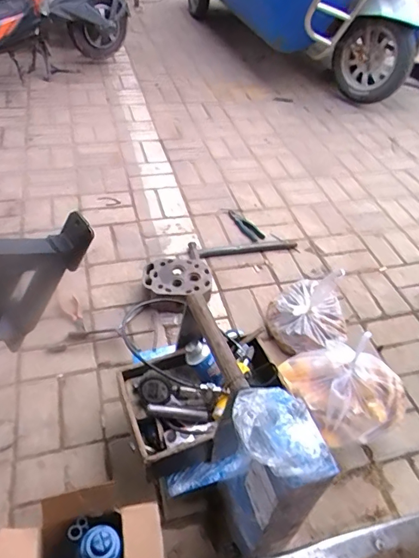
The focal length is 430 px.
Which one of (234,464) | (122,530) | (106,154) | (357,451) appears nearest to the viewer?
(122,530)

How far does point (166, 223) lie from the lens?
5.094ft

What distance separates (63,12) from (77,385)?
198.2 cm

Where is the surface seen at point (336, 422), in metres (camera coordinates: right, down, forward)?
(0.284, 0.322, 0.980)

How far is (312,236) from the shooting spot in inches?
63.15

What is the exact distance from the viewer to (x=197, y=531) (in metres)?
0.896

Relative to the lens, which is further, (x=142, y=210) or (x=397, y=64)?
(x=397, y=64)

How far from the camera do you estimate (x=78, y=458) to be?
963 millimetres

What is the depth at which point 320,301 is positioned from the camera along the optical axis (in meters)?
1.239

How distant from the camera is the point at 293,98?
2.355 m

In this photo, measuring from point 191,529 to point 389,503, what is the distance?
1.421 feet

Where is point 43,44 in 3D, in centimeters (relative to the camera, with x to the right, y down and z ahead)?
(-84.2, -118.7, 217.8)

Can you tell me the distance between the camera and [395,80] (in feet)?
7.315

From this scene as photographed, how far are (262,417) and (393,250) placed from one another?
3.920 feet

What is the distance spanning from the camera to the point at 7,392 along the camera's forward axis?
1074mm

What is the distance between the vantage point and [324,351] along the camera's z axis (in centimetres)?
108.3

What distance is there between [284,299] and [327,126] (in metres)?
1.322

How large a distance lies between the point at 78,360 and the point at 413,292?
1093 millimetres

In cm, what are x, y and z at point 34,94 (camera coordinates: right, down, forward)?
(-87.0, -91.4, 213.8)

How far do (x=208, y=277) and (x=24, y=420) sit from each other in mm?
598

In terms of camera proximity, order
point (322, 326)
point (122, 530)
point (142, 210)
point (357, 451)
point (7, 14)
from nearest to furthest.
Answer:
1. point (122, 530)
2. point (357, 451)
3. point (322, 326)
4. point (142, 210)
5. point (7, 14)

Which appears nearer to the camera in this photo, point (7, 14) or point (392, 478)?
point (392, 478)

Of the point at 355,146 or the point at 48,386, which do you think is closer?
the point at 48,386
